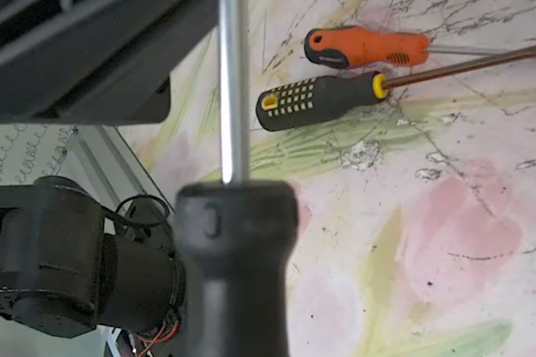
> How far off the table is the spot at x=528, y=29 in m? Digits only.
0.000
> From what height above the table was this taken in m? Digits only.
0.267
